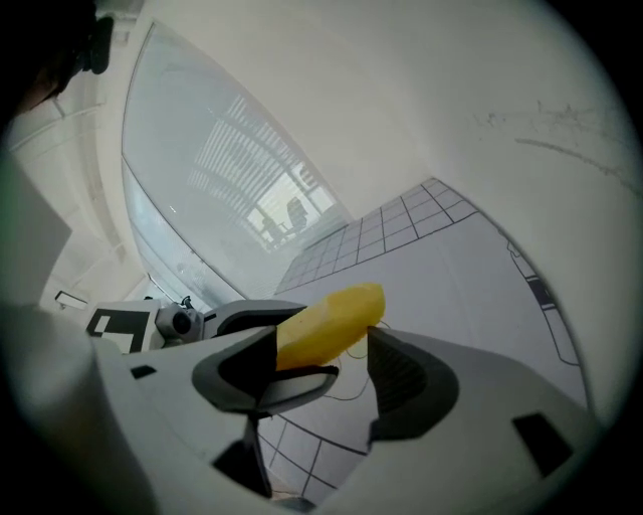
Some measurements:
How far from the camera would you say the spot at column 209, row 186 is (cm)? 56.3 cm
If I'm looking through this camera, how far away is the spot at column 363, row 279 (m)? 0.275 m
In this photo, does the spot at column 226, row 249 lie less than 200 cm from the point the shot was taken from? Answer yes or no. yes
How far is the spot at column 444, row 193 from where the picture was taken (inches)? 10.2 in
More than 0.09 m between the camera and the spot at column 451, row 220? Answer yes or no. yes
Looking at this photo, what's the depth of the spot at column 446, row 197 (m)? 0.249 m
